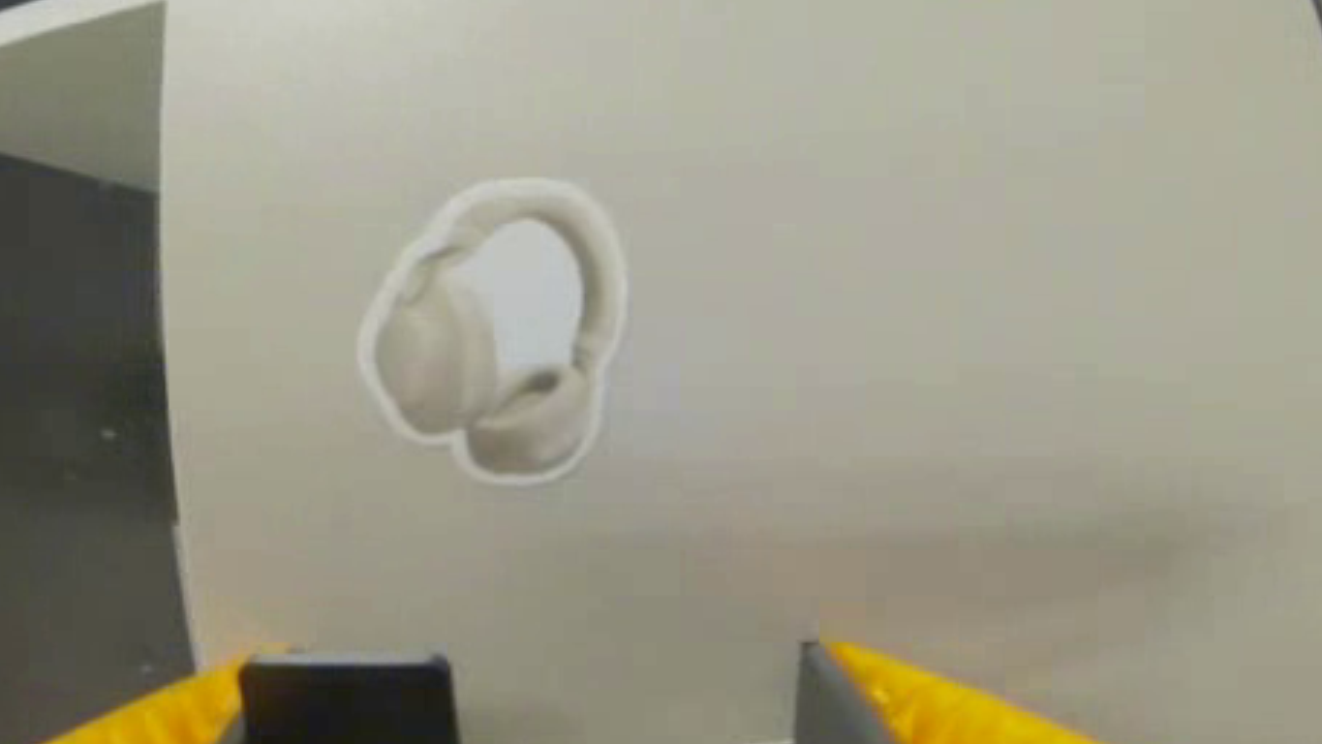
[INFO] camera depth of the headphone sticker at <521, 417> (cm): 16.2
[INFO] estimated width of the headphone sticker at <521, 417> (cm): 4.4
